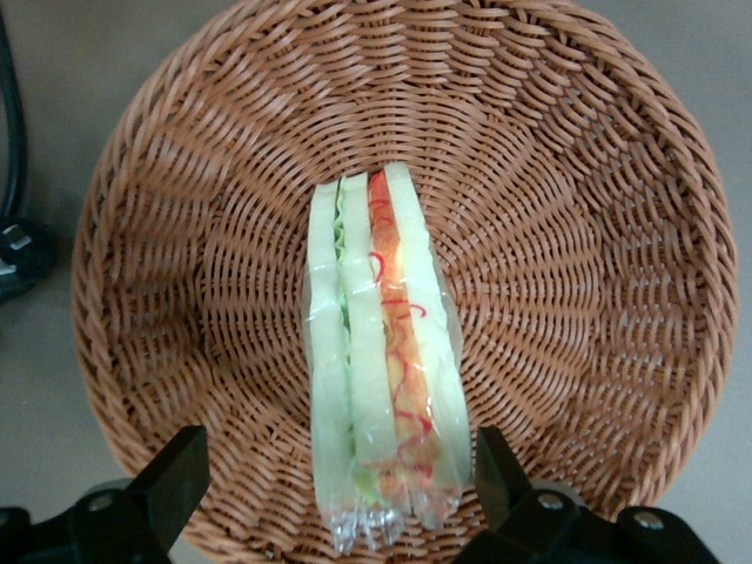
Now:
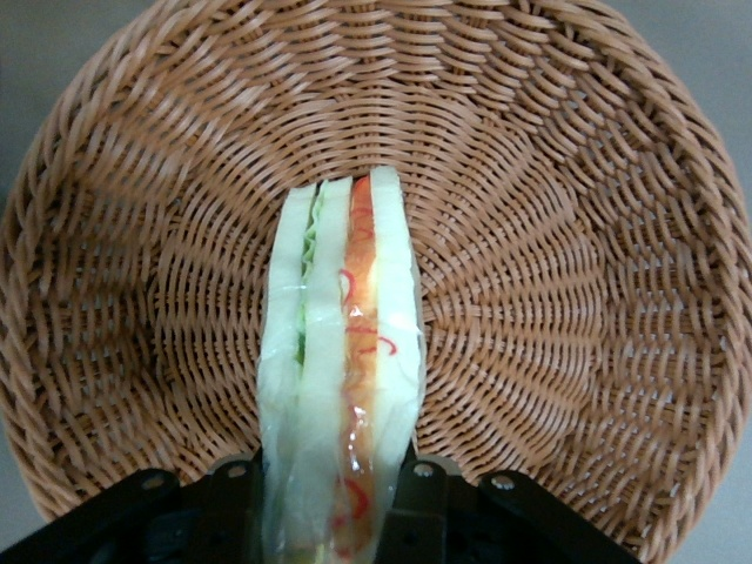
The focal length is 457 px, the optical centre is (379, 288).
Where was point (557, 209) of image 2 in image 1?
[557, 195]
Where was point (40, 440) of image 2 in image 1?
[118, 404]
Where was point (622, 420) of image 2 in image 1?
[618, 382]
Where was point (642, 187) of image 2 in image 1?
[632, 173]
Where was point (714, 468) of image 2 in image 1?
[698, 419]
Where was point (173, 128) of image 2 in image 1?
[216, 134]
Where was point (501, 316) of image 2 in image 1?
[507, 292]
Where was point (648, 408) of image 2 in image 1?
[640, 371]
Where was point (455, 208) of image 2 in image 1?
[464, 197]
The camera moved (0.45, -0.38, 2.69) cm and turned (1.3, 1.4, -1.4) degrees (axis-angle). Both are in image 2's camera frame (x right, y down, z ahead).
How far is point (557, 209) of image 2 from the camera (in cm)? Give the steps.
Match in image 1: (557, 195)
Lens distortion: small
With the camera's turn undone = (557, 195) rotated by (-1.3, -1.4, 1.4) degrees = (546, 211)
Parallax in x = 546 − 557 = -11 px
Pixels from centre = 546 − 379 = 167 px
Depth = (focal length × move right − pixels from centre × move ahead) / parallax = (457 × 0.45 − 167 × 2.69) / (-11) = (205.65 − 449.23) / (-11) = -243.58 / (-11) = 22.1 cm
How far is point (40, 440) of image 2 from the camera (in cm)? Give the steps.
Match in image 1: (118, 404)
Lens distortion: small
With the camera's turn undone = (118, 404) rotated by (-1.3, -1.4, 1.4) degrees = (98, 410)
Parallax in x = 98 − 40 = 58 px
Pixels from centre = 98 − 379 = -281 px
Depth = (focal length × move right − pixels from centre × move ahead) / parallax = (457 × 0.45 − (-281) × 2.69) / 58 = (205.65 − (-755.89)) / 58 = 961.54 / 58 = 16.6 cm
